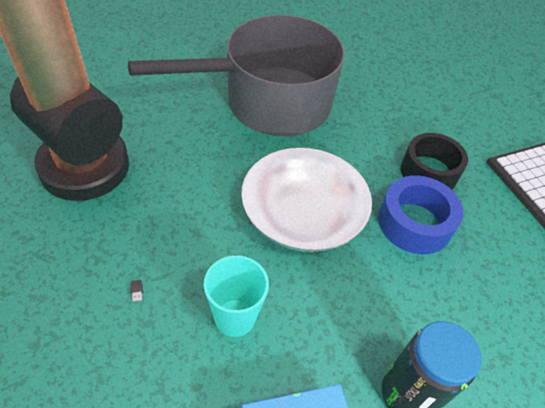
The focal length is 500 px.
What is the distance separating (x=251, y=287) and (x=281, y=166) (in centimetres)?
23.4

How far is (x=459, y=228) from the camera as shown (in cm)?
78.5

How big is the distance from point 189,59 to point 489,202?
1.755ft

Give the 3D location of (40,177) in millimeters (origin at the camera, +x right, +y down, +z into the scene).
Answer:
(-351, -40, 744)

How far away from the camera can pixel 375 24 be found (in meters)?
1.123

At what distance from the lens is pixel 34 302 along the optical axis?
0.653 m

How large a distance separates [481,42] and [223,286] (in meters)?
0.834

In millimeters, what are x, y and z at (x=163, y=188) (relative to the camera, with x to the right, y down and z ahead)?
(-174, -24, 789)

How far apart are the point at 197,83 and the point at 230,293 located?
465 millimetres

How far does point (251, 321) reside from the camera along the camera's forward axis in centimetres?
61.4

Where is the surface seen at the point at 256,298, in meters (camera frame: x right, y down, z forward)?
(-0.020, 0.122, 0.639)

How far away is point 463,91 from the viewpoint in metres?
0.997

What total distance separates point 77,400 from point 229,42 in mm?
595

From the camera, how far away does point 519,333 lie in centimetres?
68.3

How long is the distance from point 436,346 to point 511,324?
0.241 metres

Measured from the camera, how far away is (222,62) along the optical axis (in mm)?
812

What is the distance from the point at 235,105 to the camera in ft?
2.892

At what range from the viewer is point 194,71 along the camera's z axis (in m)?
0.798
